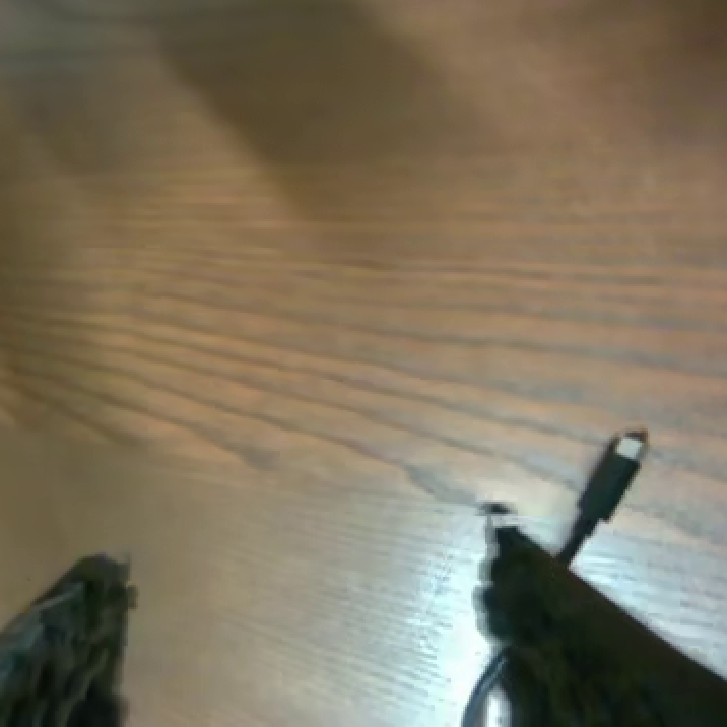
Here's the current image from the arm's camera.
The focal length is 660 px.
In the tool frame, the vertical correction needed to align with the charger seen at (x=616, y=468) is 5 cm down.
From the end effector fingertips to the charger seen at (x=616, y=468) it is 17 cm.
